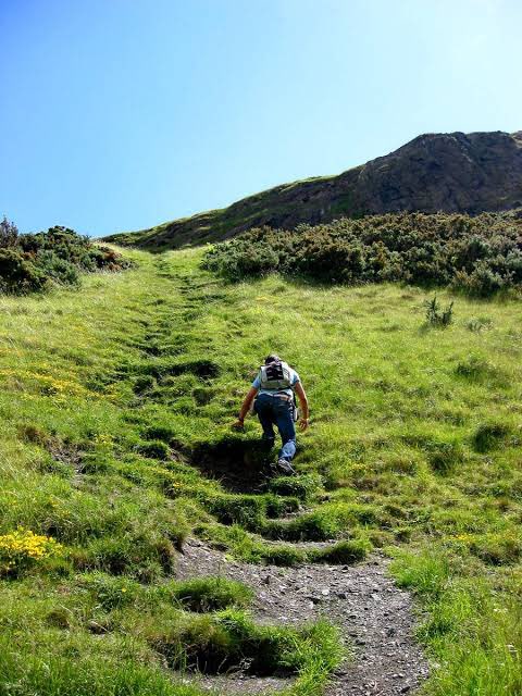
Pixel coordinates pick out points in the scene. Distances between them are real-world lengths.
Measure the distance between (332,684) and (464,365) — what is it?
37.6 ft

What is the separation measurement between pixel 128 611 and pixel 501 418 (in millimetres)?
9251

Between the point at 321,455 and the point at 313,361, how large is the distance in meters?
5.21

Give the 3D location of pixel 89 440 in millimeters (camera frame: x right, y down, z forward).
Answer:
(-2911, 1580, 10508)

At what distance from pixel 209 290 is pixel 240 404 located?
11915 mm

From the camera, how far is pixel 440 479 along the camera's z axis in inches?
424

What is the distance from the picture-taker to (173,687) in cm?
473

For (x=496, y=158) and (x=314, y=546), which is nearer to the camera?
(x=314, y=546)

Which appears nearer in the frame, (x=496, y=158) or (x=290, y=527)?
(x=290, y=527)

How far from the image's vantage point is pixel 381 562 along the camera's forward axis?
8.09m

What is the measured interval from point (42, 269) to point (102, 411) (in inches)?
547

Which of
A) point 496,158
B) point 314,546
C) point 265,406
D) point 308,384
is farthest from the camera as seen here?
point 496,158

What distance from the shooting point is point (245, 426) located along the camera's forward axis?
1284 centimetres

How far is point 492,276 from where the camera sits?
23.5 metres

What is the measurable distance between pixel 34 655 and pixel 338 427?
8.79m

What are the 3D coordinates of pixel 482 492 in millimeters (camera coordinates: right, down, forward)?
(3650, 2376, 10195)

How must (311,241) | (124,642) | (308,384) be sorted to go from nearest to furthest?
(124,642) → (308,384) → (311,241)

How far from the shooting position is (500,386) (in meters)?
14.6

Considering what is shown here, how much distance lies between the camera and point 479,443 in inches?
467

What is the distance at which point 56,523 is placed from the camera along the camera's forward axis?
705 cm

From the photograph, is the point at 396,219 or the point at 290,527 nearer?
the point at 290,527

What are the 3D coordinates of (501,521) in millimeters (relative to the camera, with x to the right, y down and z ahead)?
(3495, 2516, 8969)

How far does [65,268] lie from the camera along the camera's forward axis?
83.1 feet
